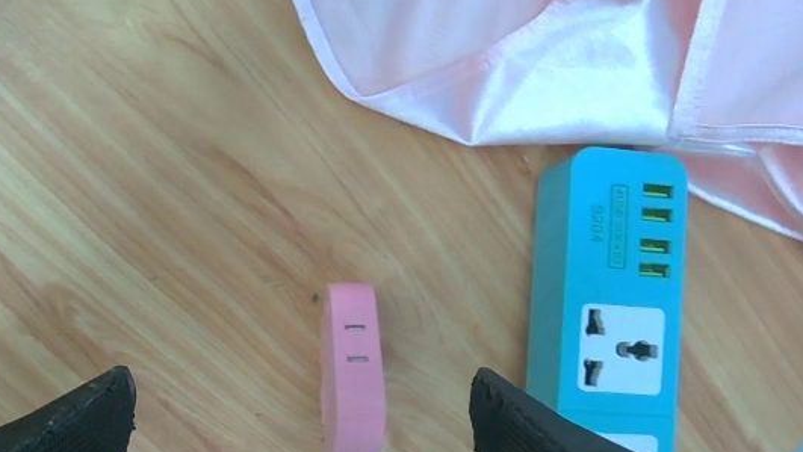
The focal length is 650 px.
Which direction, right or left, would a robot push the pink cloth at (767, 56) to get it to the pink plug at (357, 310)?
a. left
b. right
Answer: a
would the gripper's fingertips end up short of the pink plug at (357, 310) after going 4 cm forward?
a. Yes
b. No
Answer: a
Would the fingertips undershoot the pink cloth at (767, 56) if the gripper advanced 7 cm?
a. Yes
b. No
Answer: a
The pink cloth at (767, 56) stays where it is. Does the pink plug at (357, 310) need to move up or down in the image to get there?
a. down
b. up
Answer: b
